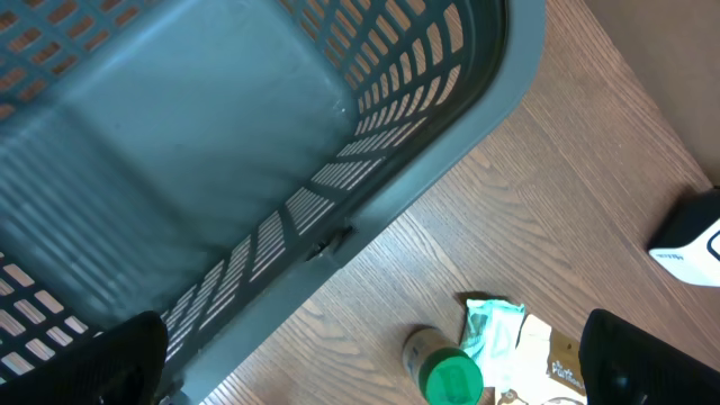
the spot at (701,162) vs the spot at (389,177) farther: the spot at (701,162)
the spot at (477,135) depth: 0.172m
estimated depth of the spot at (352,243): 0.162m
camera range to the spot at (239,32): 0.388m
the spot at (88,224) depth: 0.366m
